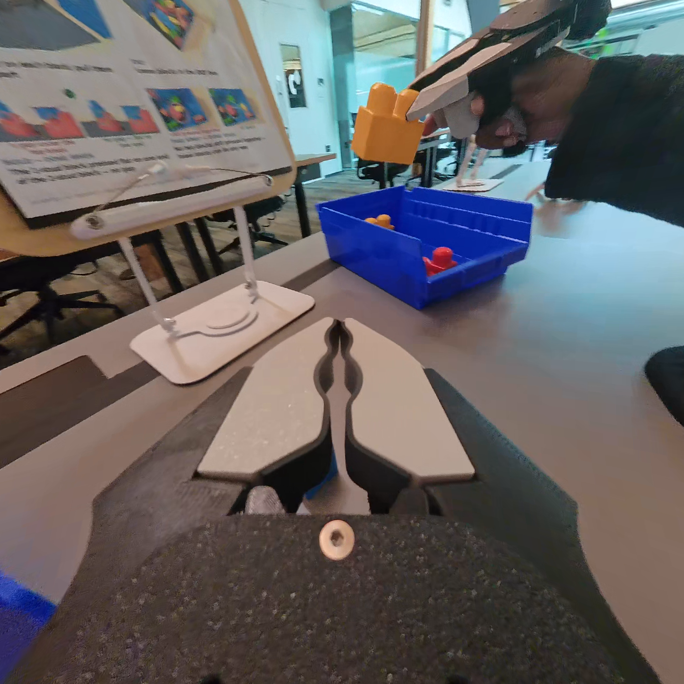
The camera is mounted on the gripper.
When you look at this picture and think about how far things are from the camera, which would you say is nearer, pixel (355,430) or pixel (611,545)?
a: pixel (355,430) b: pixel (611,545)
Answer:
a: pixel (355,430)
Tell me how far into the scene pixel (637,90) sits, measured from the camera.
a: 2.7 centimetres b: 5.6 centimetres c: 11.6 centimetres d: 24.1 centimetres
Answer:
d: 24.1 centimetres
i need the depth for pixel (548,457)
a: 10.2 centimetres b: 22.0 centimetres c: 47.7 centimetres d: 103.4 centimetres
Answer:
b: 22.0 centimetres
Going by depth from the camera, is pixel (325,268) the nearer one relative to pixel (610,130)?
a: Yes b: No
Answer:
b: No
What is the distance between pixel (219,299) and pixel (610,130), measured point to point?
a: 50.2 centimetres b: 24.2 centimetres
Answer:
a: 50.2 centimetres
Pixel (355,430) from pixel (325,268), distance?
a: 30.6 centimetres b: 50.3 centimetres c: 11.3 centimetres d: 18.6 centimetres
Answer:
b: 50.3 centimetres
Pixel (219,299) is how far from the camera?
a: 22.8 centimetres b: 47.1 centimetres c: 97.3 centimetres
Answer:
b: 47.1 centimetres
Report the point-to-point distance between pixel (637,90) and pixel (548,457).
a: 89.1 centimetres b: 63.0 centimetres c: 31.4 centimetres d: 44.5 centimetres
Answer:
c: 31.4 centimetres
